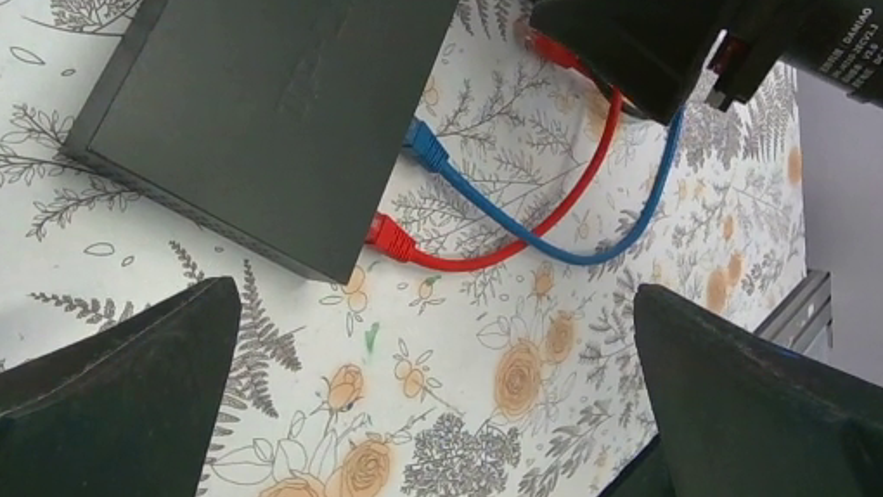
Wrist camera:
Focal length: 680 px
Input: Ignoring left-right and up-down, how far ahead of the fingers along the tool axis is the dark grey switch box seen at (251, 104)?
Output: Estimated 8.2 centimetres.
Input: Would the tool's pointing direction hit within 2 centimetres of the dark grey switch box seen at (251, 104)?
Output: No
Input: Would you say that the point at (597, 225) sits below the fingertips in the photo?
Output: No.
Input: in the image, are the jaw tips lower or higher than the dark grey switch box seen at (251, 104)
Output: The jaw tips are lower in the image.
